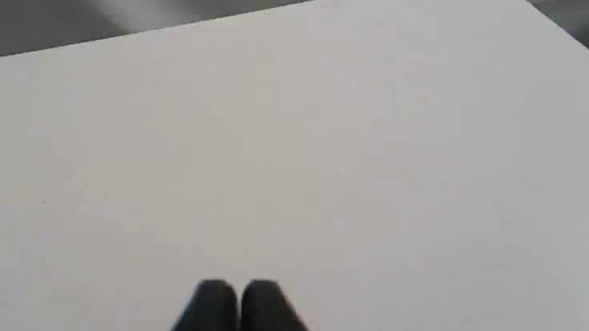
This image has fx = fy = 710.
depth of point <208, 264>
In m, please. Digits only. 0.395
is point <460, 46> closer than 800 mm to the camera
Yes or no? Yes.
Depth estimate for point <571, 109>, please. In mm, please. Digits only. 509
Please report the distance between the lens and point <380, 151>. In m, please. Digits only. 0.482
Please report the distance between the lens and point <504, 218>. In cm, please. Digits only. 41.7
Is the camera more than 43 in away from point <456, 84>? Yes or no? No.
